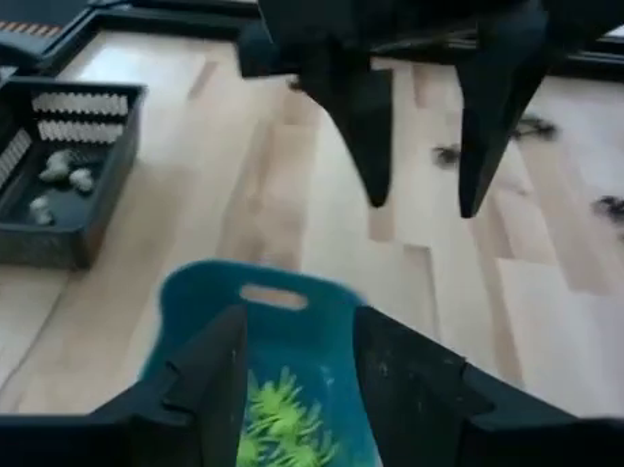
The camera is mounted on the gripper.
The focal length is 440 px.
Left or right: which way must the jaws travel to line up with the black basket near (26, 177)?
My answer: left.
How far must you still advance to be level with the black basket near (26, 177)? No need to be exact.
The black basket near (26, 177): 23 cm.
